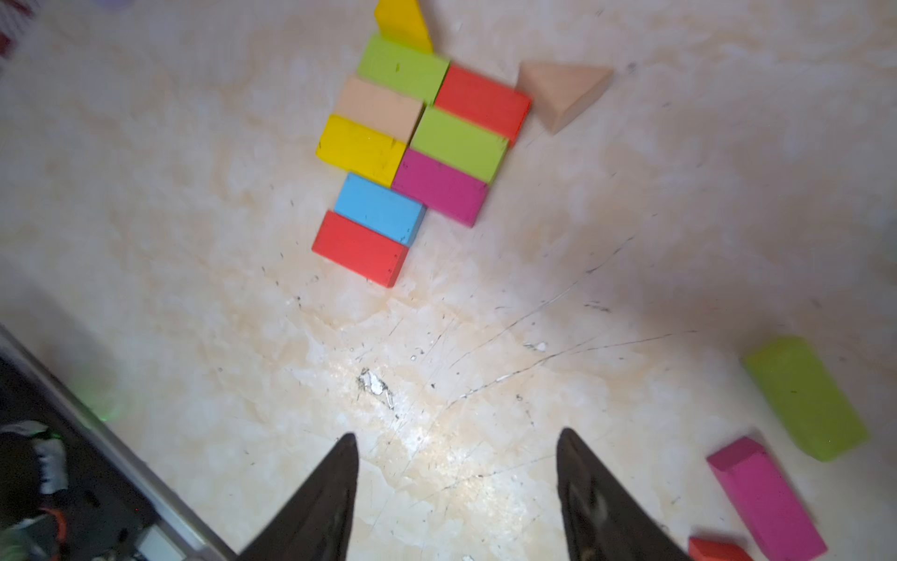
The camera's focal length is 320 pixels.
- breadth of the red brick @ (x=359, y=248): 2.9cm
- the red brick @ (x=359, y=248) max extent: 6.3cm
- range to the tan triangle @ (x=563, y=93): 18.9cm
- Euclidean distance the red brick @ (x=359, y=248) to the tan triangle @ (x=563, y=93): 15.7cm
